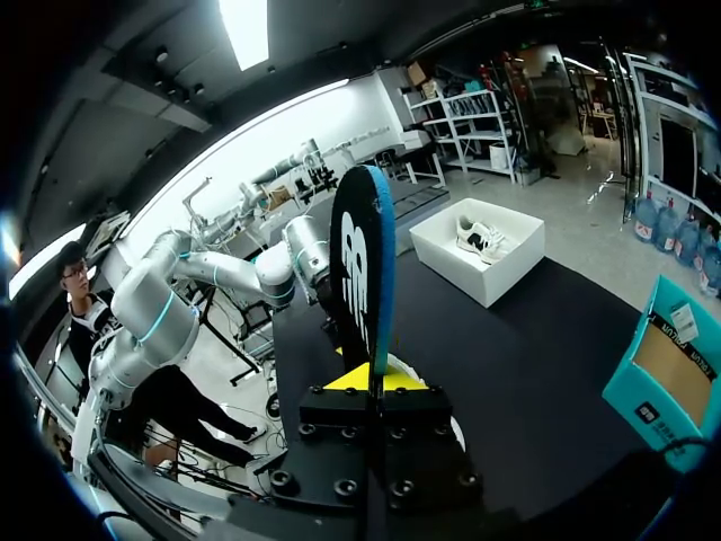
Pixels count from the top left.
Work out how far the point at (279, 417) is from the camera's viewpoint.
around 146.4 cm
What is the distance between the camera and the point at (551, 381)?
around 38.2 cm
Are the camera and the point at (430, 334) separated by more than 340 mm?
yes
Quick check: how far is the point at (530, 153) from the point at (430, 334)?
around 339.1 cm
